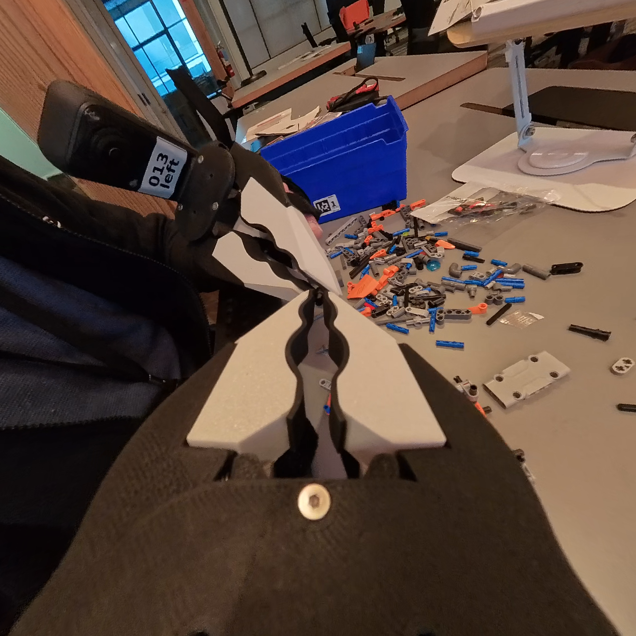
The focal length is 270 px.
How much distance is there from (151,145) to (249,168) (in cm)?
6.2

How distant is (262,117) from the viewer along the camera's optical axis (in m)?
1.324

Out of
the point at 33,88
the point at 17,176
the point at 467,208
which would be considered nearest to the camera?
the point at 17,176

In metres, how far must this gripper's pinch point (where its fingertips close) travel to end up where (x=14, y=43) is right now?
0.768

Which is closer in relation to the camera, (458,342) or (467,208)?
(458,342)

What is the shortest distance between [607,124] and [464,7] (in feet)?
0.858

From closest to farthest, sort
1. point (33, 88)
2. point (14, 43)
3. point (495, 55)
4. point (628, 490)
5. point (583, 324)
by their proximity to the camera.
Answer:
point (628, 490)
point (583, 324)
point (14, 43)
point (33, 88)
point (495, 55)

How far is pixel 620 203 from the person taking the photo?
0.285 meters

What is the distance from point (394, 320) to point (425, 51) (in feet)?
9.736

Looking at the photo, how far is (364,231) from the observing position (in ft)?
1.353

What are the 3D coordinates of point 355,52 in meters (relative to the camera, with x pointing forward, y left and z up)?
(3.592, -0.506, 3.574)

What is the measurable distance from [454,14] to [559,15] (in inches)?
6.04

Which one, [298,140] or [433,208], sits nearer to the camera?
[433,208]

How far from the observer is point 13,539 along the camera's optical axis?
0.167m

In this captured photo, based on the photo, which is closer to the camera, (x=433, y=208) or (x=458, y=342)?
(x=458, y=342)

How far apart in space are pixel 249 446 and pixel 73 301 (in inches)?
12.34

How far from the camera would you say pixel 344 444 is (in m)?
0.075

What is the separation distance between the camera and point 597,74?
1.587ft

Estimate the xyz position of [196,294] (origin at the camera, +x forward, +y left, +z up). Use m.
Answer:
(0.336, 0.153, 0.029)

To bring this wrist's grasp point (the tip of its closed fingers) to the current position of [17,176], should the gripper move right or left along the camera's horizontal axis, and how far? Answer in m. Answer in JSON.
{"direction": "left", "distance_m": 0.289}

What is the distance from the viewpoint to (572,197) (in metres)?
0.313

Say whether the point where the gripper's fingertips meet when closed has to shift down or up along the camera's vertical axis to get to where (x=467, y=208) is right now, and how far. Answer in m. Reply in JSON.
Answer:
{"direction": "up", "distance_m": 0.134}

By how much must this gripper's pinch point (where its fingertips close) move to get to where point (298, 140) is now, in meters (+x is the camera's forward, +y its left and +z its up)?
(0.407, 0.042, 0.357)

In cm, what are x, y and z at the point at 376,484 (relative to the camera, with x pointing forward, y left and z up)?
(5.2, -1.1, -3.2)

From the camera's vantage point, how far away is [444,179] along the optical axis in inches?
17.40

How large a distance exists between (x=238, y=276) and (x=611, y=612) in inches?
10.78

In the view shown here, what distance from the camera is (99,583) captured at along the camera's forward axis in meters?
0.040
